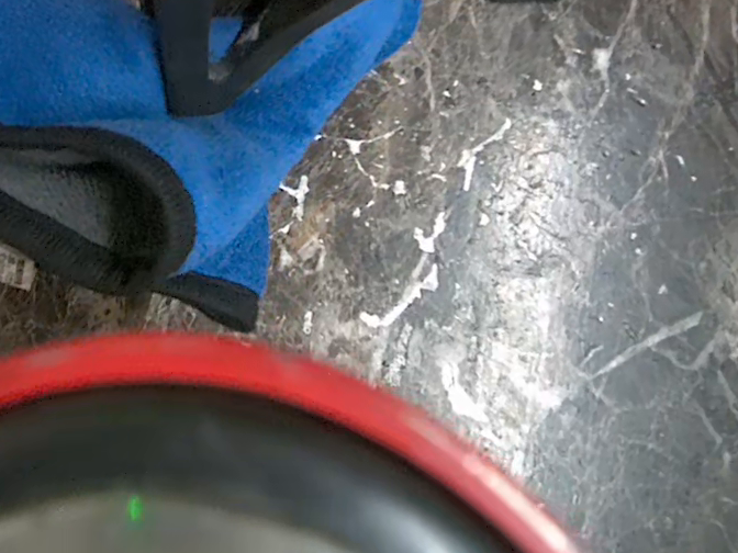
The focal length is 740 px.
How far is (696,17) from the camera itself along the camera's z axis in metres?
0.32

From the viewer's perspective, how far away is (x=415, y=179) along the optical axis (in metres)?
0.28

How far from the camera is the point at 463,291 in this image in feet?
0.93

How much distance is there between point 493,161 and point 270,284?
0.09 metres

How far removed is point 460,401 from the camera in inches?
10.97

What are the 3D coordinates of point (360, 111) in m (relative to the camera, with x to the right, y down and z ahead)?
(-0.004, -0.058, 0.280)

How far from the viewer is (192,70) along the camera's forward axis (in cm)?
15.7

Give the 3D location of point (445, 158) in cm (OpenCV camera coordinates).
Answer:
(2.6, -4.1, 28.6)

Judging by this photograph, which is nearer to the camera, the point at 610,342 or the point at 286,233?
the point at 286,233

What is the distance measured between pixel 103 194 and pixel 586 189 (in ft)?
0.65

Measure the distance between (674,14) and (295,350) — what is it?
0.19m

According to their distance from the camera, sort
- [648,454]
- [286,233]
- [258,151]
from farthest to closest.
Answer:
[648,454]
[286,233]
[258,151]

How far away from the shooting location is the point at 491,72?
0.967ft

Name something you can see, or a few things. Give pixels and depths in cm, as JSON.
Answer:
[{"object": "black-hemmed blue cloth", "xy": [20, 46], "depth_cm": 15.0}]

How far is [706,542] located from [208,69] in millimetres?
223

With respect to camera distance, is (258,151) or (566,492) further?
(566,492)

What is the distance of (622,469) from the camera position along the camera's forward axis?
0.29 m

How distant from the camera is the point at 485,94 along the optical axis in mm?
293
